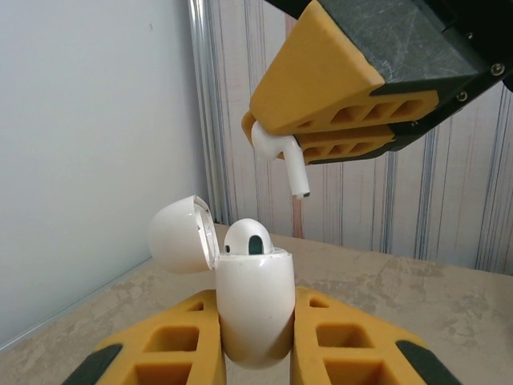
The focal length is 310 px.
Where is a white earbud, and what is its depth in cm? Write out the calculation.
Pixel: (268, 146)
Edge pixels: (255, 122), (308, 182)
Span in the image = sqrt((308 - 255)**2 + (182 - 122)**2) = 80 px
Physical span ~ 2.8 cm
Depth = focal length * physical span / span in the image = 310 * 2.8 / 80 = 10.8 cm
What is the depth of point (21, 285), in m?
0.573
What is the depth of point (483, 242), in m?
0.635
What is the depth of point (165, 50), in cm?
80.0
